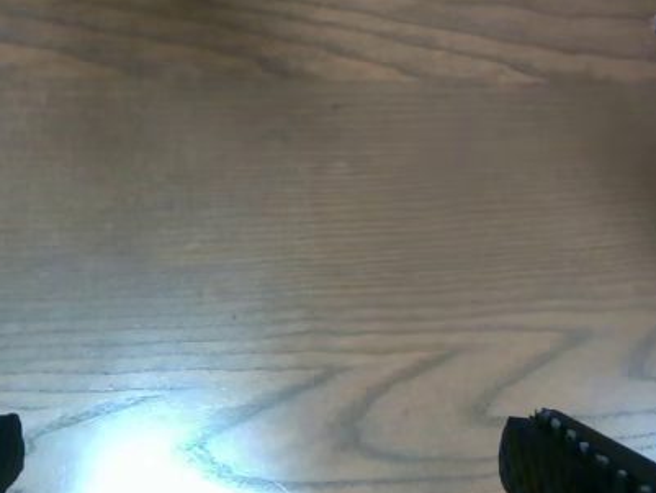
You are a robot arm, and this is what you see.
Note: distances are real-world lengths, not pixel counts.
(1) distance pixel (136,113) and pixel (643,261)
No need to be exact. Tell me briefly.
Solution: About 15 in.
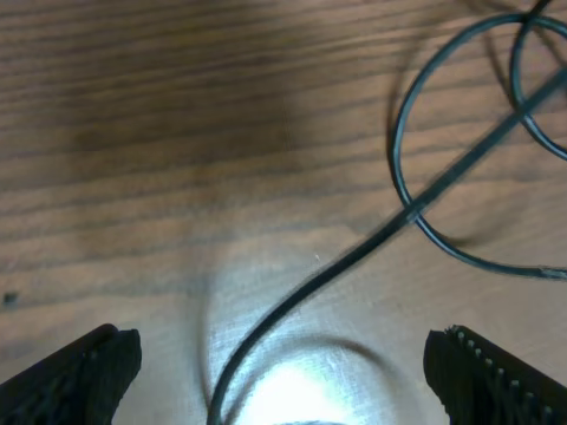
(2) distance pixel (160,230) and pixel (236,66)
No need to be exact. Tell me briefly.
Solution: About 3 in.
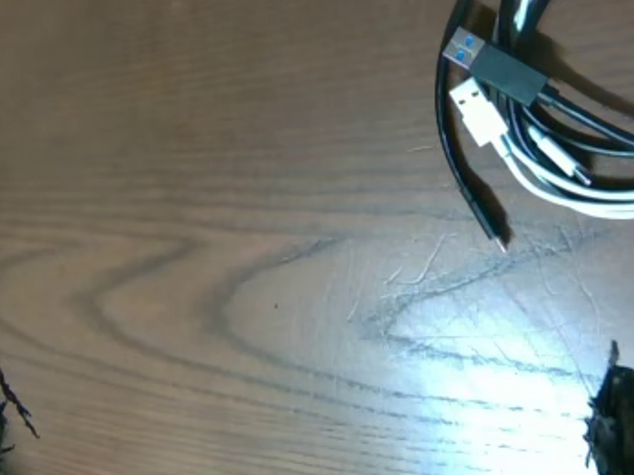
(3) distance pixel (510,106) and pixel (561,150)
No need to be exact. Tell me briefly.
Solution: About 1 in.
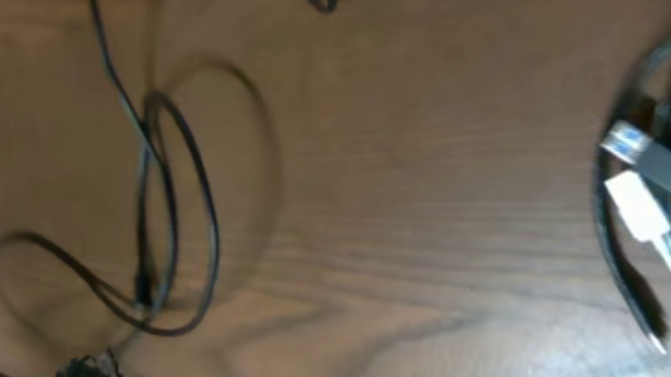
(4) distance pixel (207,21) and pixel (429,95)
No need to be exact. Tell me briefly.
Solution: About 6 in.
